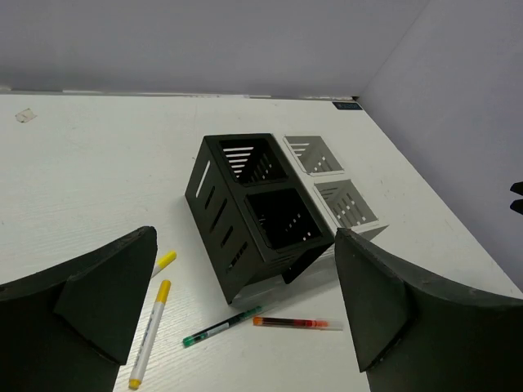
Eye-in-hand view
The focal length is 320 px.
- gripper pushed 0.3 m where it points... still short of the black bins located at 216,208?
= Nope
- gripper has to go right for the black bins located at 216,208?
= Nope
